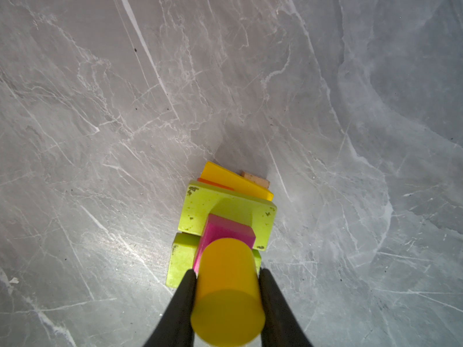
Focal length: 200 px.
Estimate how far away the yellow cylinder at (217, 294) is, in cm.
8.0
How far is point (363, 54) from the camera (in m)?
0.183
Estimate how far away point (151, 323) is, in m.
0.196
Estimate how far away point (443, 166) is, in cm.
20.3
